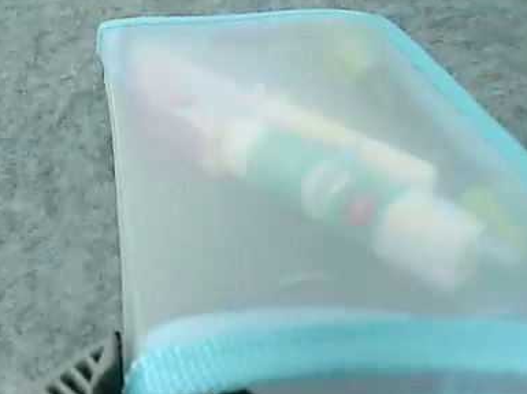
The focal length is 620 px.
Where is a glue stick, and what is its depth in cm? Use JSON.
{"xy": [408, 226], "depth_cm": 19.9}
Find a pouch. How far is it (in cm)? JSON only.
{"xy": [348, 251], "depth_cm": 19.6}
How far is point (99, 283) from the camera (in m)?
0.205
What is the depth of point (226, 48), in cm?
24.8
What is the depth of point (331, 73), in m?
0.235
